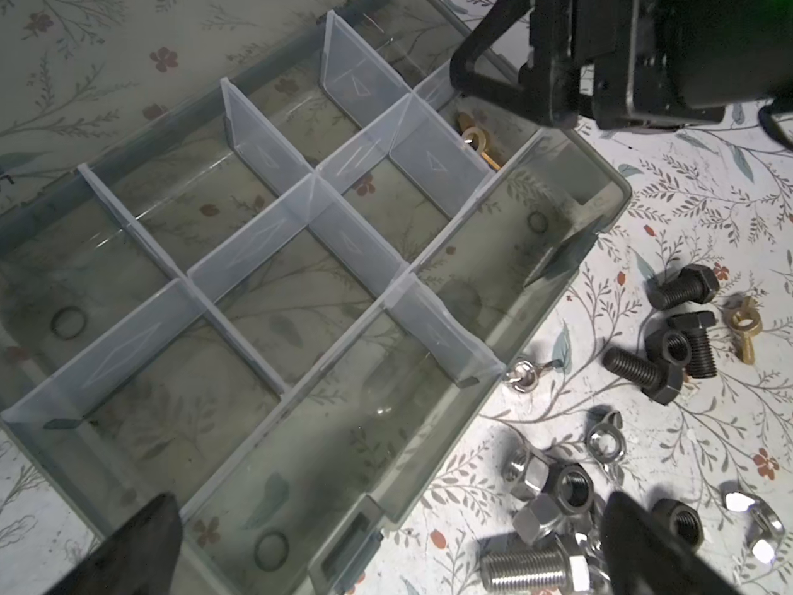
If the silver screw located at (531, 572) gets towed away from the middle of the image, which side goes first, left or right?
Right.
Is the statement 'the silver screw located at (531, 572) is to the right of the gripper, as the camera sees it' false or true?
True.
